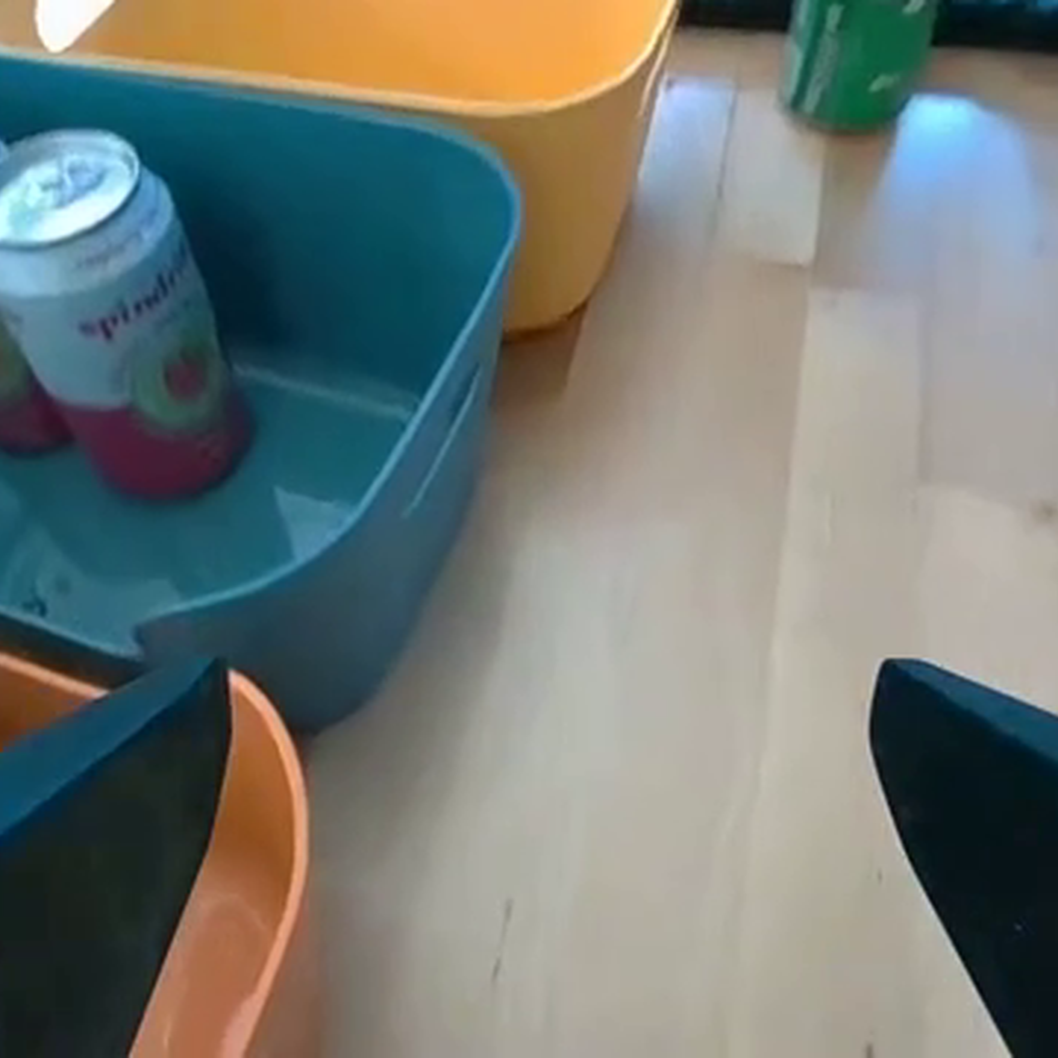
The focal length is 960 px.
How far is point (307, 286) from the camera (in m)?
0.372
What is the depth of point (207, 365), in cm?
34.5
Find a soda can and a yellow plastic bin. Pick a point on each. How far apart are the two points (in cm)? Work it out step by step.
Soda can: pixel (853, 48), depth: about 44.3 cm
Yellow plastic bin: pixel (533, 72), depth: about 47.1 cm
Difference in the image plane: about 14.8 cm
Depth difference = 47.1 - 44.3 = 2.8 cm
Total distance = sqrt(difference in the image plane^2 + depth difference^2) = sqrt(14.8^2 + 2.8^2) = 15.1 cm
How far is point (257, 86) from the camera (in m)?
0.324
